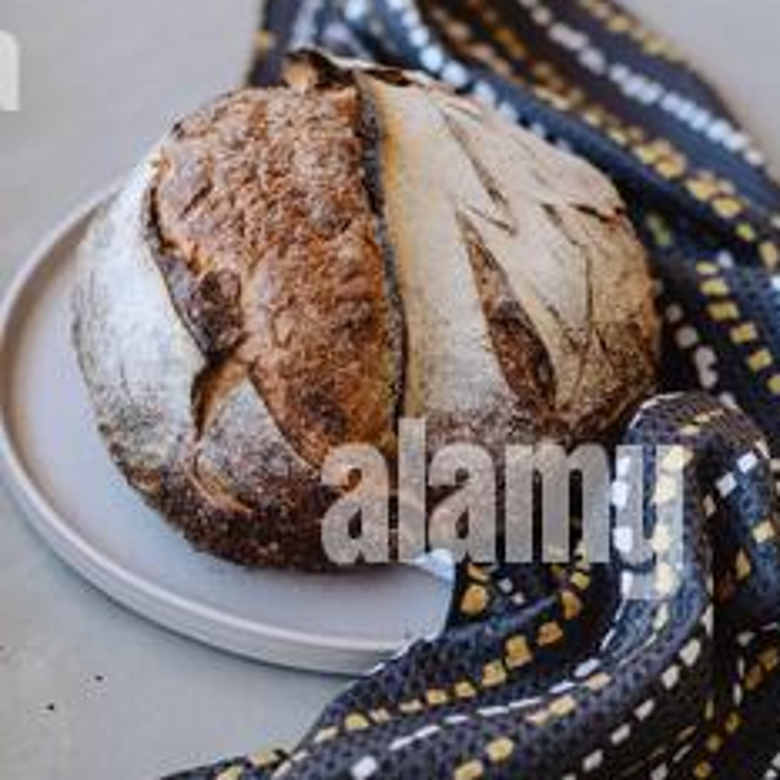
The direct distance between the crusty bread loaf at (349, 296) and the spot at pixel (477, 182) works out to 7.8 cm.
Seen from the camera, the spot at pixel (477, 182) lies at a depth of 104.3 cm.
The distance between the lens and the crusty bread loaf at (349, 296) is 99.8 cm.
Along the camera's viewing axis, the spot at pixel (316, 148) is 102.3 cm out.
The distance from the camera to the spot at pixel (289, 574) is 104.7 cm.
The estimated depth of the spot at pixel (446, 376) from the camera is 101.6 cm.
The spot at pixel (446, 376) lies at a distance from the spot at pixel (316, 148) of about 9.6 cm.
